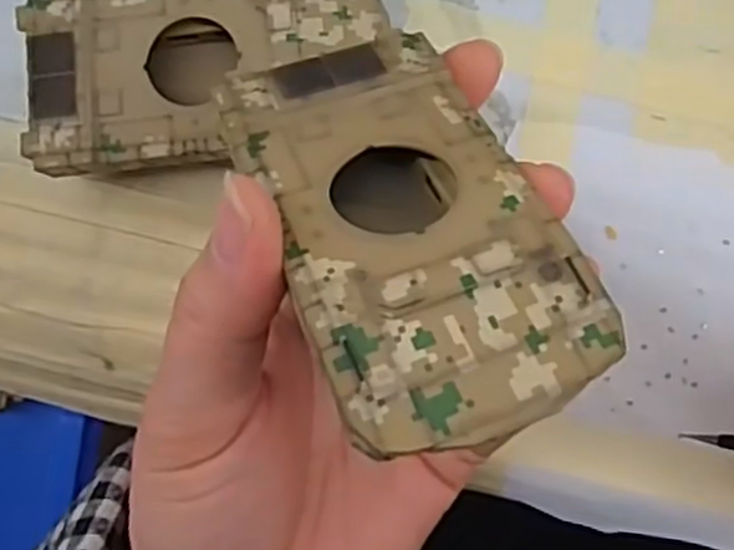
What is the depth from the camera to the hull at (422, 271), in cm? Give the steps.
Edge pixels: (334, 50), (505, 442)
True span across the line of sight: about 8.4 cm
Span in pixels = sqrt((505 - 334)^2 + (442 - 50)^2) = 428 px
Focal length: about 850 px
Depth = focal length * true span / span in pixels = 850 * 8.4 / 428 = 16.7 cm
